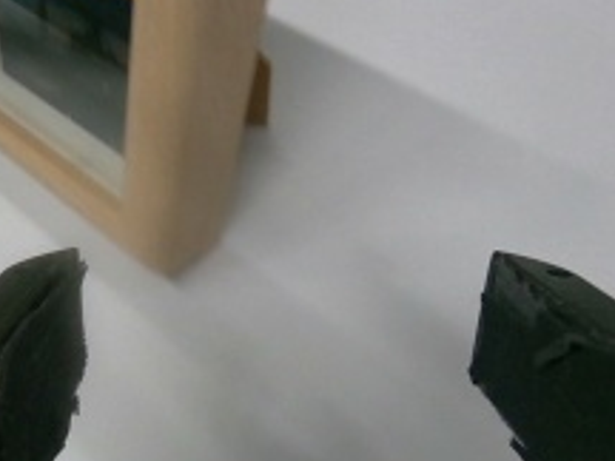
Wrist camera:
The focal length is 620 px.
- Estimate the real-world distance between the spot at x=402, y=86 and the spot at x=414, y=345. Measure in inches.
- I'd say 3.9 inches.
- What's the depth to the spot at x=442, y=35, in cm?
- That's 24.4 centimeters.
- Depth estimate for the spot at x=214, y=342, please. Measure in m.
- I'd estimate 0.174 meters.
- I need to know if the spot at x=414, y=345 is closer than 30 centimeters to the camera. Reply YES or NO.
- YES
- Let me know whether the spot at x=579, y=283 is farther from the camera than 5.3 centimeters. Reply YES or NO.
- YES
